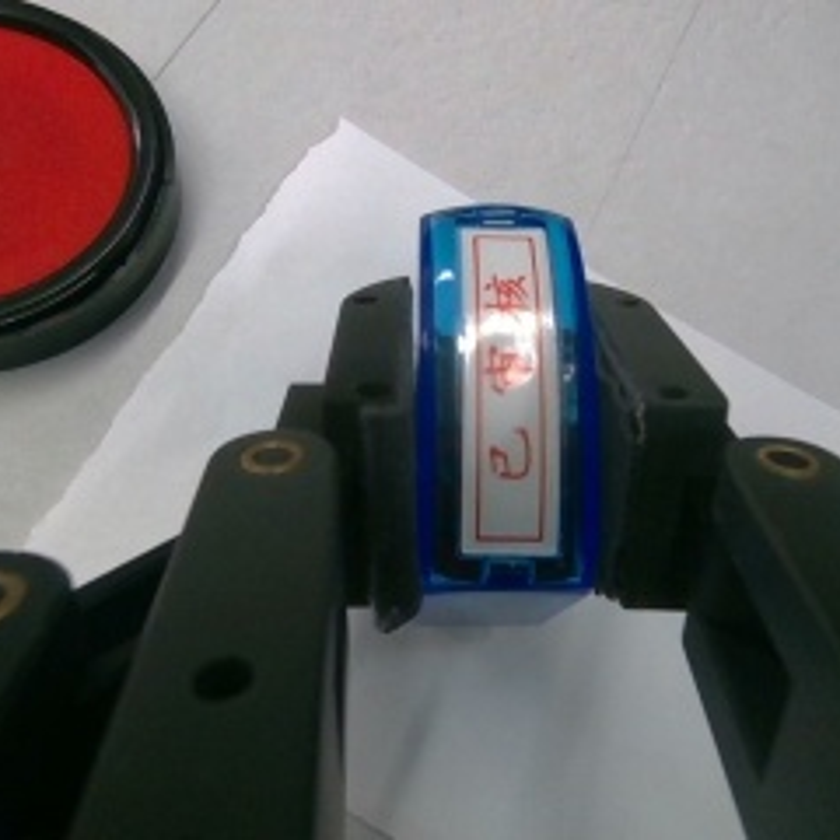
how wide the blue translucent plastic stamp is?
1.9 centimeters.
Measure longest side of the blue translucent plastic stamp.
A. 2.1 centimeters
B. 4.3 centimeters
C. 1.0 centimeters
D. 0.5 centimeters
B
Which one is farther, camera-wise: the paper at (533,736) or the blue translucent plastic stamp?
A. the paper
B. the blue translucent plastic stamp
A
